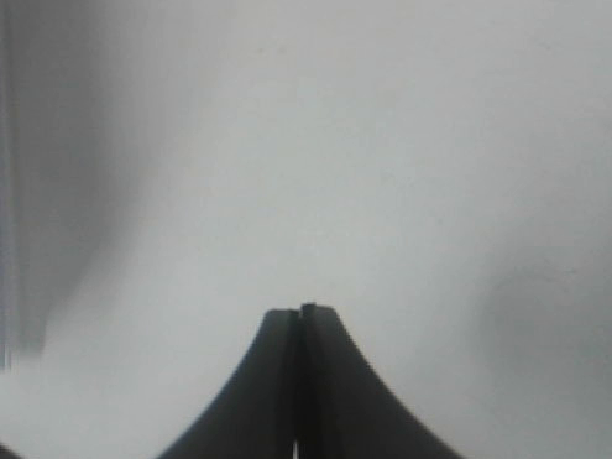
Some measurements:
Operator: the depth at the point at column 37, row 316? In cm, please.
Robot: About 28.3cm.
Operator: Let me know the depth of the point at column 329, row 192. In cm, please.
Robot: About 24.3cm.
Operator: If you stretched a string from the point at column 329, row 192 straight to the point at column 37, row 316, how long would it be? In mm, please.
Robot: About 147mm.
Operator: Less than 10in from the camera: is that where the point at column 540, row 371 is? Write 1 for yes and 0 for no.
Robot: 1
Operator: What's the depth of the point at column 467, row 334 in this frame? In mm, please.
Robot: About 223mm.
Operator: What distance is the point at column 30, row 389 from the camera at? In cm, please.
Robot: About 28.1cm.
